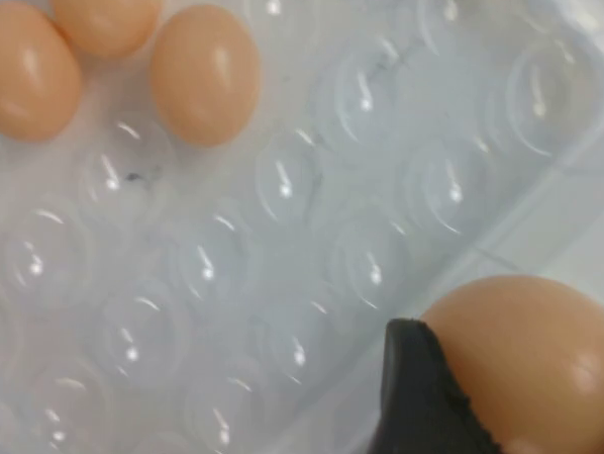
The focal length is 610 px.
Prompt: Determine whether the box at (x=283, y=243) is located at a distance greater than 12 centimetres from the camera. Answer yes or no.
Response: yes

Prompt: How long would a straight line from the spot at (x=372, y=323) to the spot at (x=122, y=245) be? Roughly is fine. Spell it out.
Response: eleven centimetres

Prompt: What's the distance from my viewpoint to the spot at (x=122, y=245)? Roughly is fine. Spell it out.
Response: twenty-seven centimetres

